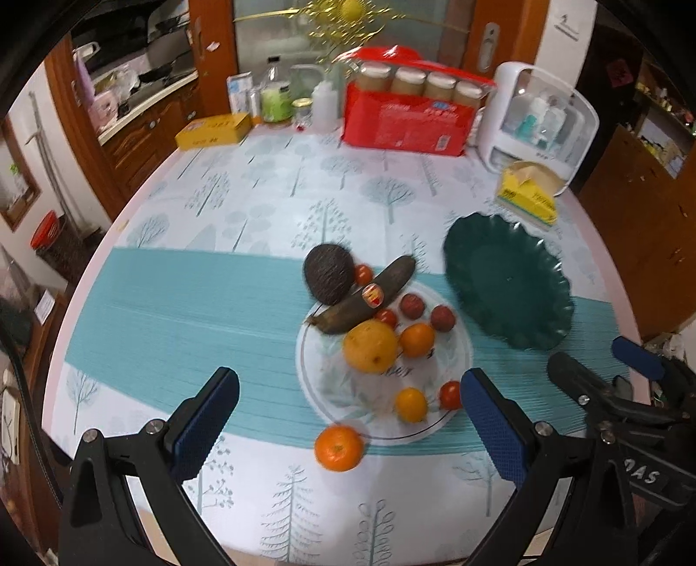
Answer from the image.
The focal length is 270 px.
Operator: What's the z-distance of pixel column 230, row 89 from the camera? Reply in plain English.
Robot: In this image, the depth of pixel column 230, row 89 is roughly 50.3 centimeters.
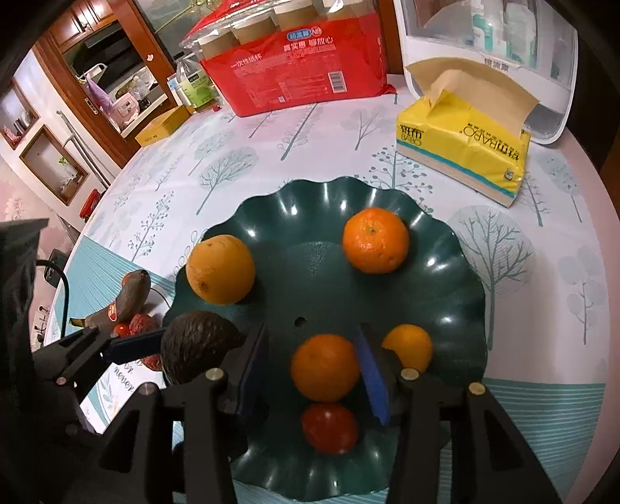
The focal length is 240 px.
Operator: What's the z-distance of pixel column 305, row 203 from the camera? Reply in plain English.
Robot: In this image, the depth of pixel column 305, row 203 is roughly 19.7 centimeters.
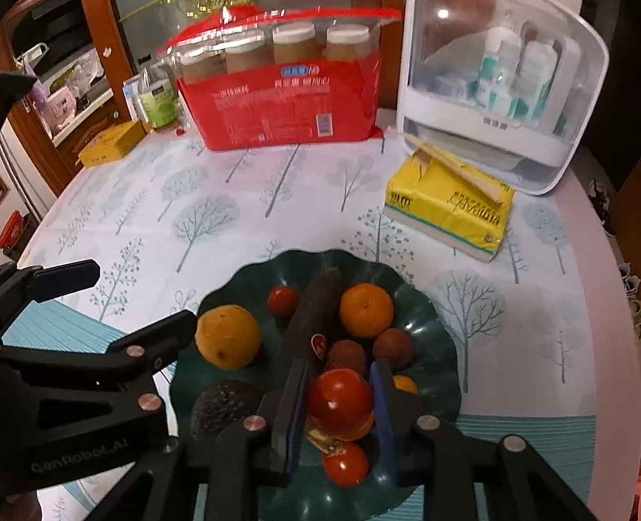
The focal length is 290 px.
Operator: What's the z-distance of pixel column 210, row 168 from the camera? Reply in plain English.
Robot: In this image, the depth of pixel column 210, row 168 is roughly 42.3 centimeters.
